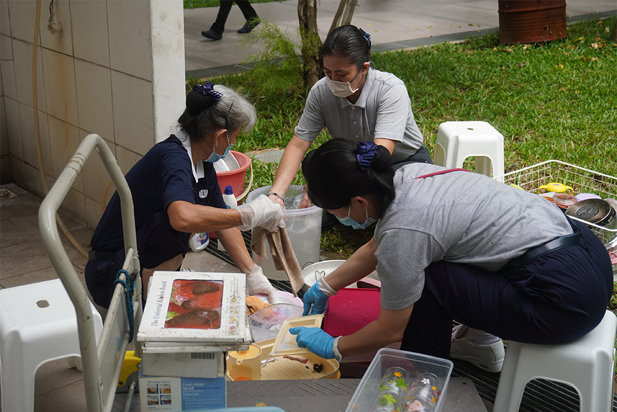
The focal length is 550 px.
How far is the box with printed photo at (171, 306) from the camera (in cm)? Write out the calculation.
Edges: (137, 333), (251, 336)
Physical size: about 30.7 cm
Apparent size = sqrt((251 - 137)^2 + (336 - 333)^2) = 114 px
Distance = focal length * physical size / apparent size = 550 * 30.7 / 114 = 148.1 cm
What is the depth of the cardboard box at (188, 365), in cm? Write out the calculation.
Edges: (141, 364), (224, 364)
Physical size: about 21.4 cm
Apparent size = 224 - 141 = 83 px
Distance = focal length * physical size / apparent size = 550 * 21.4 / 83 = 141.8 cm
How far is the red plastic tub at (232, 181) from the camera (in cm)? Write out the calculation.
Edges: (247, 156), (222, 193)
Physical size: about 27.7 cm
Apparent size = sqrt((247 - 222)^2 + (193 - 156)^2) = 45 px
Distance = focal length * physical size / apparent size = 550 * 27.7 / 45 = 338.6 cm
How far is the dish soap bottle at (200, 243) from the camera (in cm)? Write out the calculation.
Edges: (189, 241), (209, 241)
Physical size: about 12.0 cm
Apparent size = 209 - 189 = 20 px
Distance = focal length * physical size / apparent size = 550 * 12.0 / 20 = 330.0 cm
